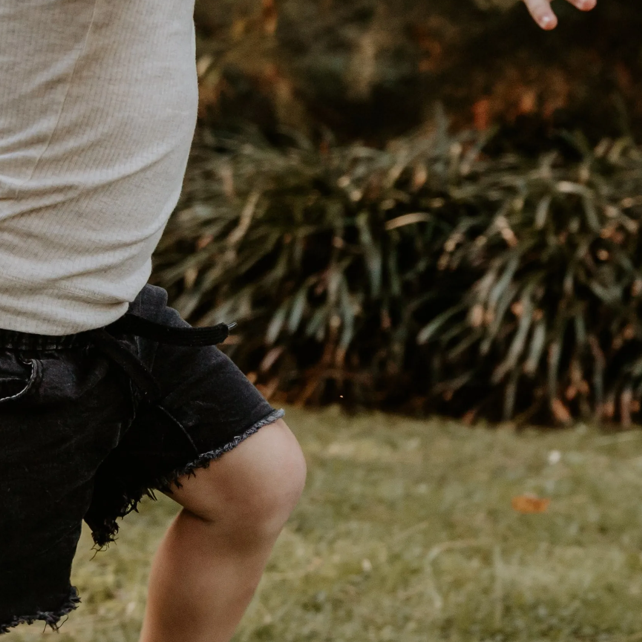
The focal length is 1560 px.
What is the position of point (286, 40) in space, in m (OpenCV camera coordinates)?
(-0.13, -1.06, 5.85)

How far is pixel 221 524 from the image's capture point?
2.06 m

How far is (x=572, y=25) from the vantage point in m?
6.33

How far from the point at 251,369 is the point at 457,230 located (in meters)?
0.88

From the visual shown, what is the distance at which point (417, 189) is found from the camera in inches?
227

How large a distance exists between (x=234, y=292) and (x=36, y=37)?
13.1ft

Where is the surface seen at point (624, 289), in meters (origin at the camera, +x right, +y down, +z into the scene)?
(1.04, -0.11, 5.43)

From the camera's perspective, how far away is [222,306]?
5495 mm

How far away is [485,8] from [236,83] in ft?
4.11

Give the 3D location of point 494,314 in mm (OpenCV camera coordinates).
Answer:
(584, -24, 5324)

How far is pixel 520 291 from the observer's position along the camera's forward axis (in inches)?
213

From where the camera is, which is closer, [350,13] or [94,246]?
[94,246]

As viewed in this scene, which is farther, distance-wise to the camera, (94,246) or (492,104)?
(492,104)

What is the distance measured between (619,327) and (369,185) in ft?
3.40

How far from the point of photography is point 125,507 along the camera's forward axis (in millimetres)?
2089

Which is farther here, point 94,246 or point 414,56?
point 414,56

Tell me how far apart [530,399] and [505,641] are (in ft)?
8.18

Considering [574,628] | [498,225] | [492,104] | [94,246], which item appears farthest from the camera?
[492,104]

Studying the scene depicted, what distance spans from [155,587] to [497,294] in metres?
3.29

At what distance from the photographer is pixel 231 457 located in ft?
6.56

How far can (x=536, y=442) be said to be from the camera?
500cm

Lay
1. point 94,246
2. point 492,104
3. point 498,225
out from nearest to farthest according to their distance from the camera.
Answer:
point 94,246, point 498,225, point 492,104

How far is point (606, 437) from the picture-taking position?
16.7ft
